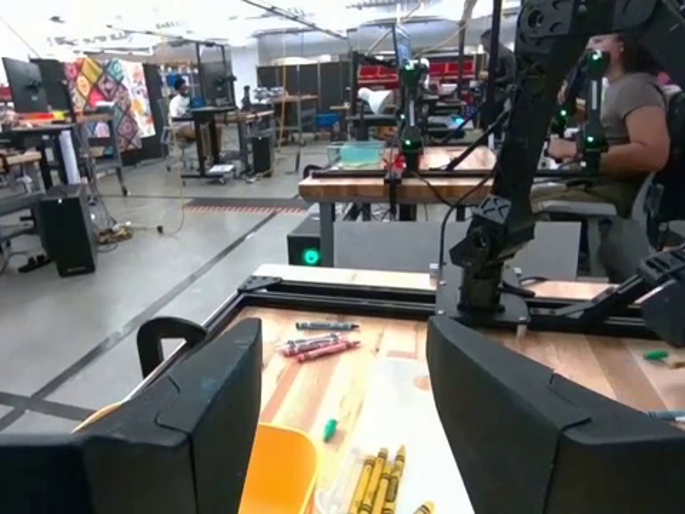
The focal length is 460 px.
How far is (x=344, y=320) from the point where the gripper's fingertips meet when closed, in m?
0.601

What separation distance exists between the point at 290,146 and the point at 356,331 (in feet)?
18.281

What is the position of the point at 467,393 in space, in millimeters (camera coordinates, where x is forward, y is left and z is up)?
(86, -23, -25)

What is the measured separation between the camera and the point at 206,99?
5.389m

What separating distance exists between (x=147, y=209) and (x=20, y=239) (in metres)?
1.361

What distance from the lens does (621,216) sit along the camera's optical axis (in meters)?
1.760

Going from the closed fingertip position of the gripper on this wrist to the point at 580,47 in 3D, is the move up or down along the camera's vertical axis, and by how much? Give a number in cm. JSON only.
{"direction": "up", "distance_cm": 24.7}

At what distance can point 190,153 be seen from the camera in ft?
19.833

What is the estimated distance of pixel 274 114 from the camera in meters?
5.685

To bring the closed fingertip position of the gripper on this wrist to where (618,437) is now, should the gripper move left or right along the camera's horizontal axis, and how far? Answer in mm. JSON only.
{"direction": "right", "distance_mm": 32}

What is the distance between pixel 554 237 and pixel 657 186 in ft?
2.098

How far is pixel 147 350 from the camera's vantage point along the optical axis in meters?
0.620

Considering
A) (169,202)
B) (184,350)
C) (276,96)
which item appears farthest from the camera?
(276,96)

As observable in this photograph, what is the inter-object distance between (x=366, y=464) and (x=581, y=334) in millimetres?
389

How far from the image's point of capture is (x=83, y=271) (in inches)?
127.54

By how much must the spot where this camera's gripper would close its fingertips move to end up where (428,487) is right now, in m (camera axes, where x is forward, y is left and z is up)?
(0.297, -0.073, -0.181)

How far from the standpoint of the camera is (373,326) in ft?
2.250

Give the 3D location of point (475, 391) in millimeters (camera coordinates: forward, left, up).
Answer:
(83, -23, -24)

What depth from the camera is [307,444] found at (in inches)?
13.82

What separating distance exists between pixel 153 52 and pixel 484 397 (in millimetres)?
6177

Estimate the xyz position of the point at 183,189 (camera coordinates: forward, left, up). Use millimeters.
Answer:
(5474, 1932, 822)

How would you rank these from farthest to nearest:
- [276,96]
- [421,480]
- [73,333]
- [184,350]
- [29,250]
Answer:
1. [276,96]
2. [29,250]
3. [73,333]
4. [184,350]
5. [421,480]

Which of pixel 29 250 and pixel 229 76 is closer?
pixel 29 250

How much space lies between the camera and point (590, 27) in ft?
1.599

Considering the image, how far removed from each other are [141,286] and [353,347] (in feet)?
8.812

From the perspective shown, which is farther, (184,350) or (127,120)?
(127,120)
